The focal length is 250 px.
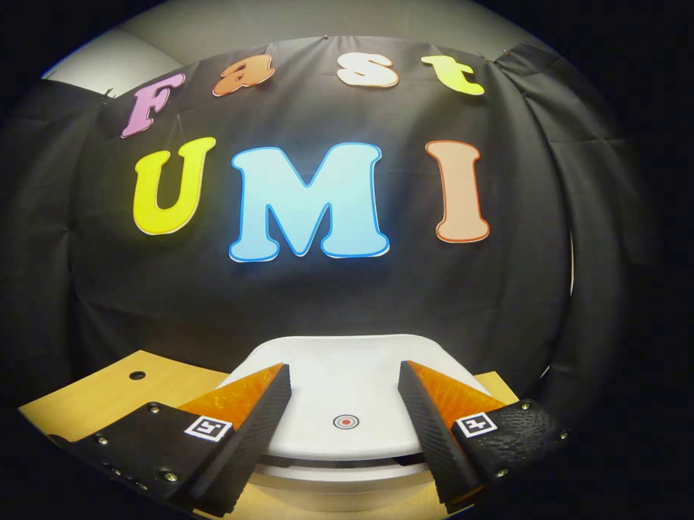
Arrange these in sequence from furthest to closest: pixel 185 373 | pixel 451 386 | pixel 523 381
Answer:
pixel 523 381, pixel 185 373, pixel 451 386

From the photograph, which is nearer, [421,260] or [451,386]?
[451,386]

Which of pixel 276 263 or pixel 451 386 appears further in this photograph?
pixel 276 263

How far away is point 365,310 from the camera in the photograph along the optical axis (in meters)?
0.53

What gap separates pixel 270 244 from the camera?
0.51 m

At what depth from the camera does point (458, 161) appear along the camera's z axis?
0.51m

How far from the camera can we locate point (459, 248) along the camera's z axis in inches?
20.79

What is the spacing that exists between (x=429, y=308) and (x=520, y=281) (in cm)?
28.7

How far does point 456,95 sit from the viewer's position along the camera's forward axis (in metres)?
0.50

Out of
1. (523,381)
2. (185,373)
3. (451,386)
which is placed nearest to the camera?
(451,386)

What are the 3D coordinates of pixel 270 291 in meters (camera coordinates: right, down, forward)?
(-0.171, 0.080, 0.518)

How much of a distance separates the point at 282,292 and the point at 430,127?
1.937 ft

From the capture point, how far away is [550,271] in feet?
1.68

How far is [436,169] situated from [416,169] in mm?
54

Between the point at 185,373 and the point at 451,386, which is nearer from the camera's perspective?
the point at 451,386

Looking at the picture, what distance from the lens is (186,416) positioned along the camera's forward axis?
0.06 m

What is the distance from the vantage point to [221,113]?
0.49m

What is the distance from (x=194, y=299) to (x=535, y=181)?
99.4 centimetres

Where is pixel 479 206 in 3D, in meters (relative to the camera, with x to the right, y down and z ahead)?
(0.330, -0.152, 0.521)

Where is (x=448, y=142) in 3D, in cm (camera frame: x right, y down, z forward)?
(26.0, -34.1, 50.8)

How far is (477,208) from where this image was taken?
52.0cm

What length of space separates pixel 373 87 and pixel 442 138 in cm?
25.6

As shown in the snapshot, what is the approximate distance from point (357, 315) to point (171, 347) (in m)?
0.55
